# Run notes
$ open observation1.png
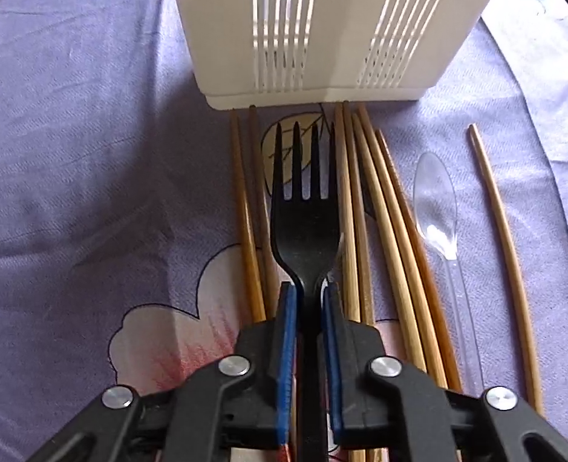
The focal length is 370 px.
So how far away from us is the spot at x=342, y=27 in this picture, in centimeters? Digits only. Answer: 13.8
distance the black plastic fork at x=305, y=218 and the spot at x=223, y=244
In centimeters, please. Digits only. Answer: 5.6
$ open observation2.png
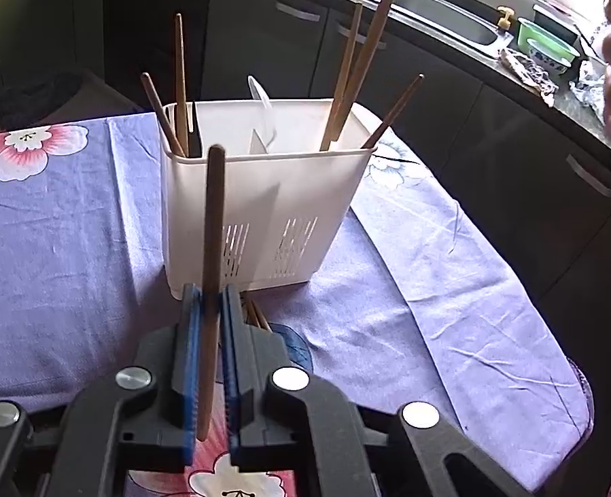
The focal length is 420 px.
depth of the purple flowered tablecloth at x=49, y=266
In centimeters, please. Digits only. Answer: 31.9
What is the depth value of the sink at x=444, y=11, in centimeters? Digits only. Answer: 107.8
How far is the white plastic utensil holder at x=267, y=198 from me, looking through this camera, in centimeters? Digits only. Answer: 27.0
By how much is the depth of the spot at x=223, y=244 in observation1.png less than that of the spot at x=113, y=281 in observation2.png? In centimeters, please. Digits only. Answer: 15.4
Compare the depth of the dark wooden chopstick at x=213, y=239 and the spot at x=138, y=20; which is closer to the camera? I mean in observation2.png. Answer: dark wooden chopstick at x=213, y=239
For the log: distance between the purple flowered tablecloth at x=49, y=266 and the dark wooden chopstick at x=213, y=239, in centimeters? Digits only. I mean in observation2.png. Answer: 28.2
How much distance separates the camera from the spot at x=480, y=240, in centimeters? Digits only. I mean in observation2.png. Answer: 49.1
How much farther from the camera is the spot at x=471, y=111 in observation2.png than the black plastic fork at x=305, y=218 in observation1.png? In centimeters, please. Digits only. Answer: 68.5
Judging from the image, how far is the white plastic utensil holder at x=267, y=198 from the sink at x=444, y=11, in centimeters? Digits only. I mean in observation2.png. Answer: 114.5
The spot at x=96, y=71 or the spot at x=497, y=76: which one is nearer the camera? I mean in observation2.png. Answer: spot at x=497, y=76
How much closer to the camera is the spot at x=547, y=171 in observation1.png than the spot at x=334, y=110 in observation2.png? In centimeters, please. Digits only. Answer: 10.4
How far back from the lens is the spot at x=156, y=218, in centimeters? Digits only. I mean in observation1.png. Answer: 17.8
